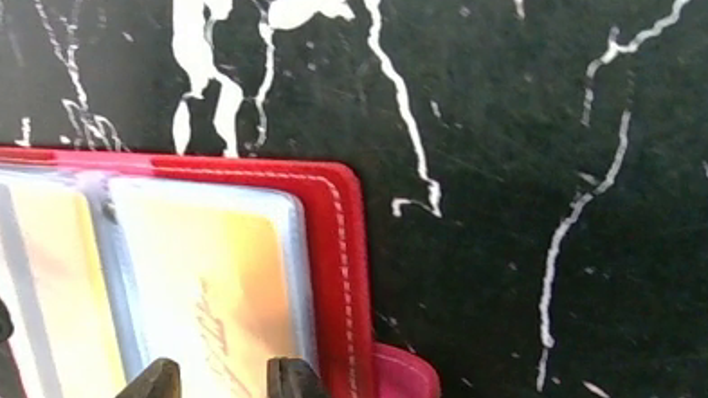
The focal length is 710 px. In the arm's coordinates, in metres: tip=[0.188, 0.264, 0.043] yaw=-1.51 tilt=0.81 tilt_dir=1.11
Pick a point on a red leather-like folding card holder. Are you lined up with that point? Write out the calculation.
Red leather-like folding card holder: at (341, 274)
Going straight down, the gripper lands at: (272, 337)
Offset right in the image ≈ 0.013 m
Offset up in the image ≈ 0.018 m
Image right, in the arm's axes = (cos(yaw), sin(yaw)) = (cos(-1.51), sin(-1.51)) = (0.061, -0.998)
Image up, in the arm's axes = (-sin(yaw), cos(yaw)) = (0.998, 0.061)
Move = offset right · image right + offset up · image up = 0.013 · (0.061, -0.998) + 0.018 · (0.998, 0.061) = (0.019, -0.012) m
New position = tip + move = (0.188, 0.264) + (0.019, -0.012) = (0.207, 0.252) m
Distance to move = √(0.019² + (-0.012)²) = 0.022 m
Lined up (within 0.02 m)? 0.022 ≥ 0.02, so no
